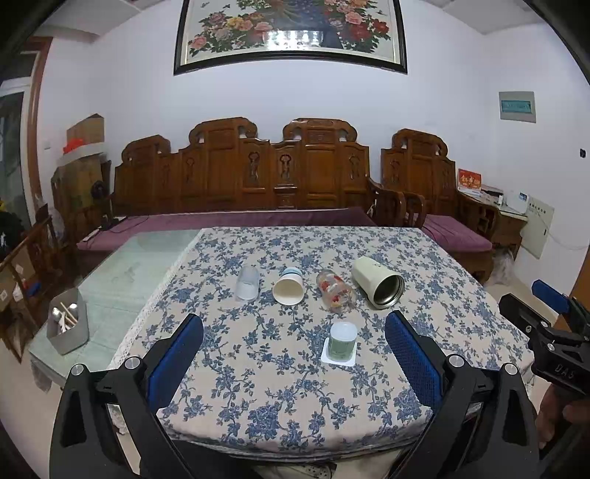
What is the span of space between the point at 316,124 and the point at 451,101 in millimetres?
1242

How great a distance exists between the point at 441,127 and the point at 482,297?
158.3 cm

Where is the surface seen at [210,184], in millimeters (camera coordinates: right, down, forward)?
(-616, -482, 1517)

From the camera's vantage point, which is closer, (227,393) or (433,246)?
(227,393)

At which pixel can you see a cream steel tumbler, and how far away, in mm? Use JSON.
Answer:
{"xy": [377, 282], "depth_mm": 465}

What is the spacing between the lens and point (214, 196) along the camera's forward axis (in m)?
1.539

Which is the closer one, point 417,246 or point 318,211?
point 417,246

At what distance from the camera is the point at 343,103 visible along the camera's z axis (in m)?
1.354

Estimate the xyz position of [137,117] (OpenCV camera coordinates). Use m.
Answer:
(-1.341, -1.133, 1.323)

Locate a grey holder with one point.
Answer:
[69,326]

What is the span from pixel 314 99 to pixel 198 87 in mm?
886

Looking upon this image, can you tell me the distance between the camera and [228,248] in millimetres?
762

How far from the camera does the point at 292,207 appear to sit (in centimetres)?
155.9

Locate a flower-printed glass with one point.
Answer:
(333, 290)

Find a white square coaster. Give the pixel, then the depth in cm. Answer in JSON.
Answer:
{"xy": [339, 363], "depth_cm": 36.7}

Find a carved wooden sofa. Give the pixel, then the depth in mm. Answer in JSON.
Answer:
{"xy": [258, 176], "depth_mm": 1508}

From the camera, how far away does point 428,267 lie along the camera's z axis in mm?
651

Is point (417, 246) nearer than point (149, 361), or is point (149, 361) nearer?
point (149, 361)

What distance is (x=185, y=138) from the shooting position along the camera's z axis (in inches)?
56.85

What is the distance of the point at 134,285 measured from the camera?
1.823 feet

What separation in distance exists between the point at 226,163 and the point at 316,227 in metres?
0.957

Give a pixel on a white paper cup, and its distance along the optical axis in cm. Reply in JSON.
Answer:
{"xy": [289, 286], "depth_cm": 50.2}

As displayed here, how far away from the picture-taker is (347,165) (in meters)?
1.491
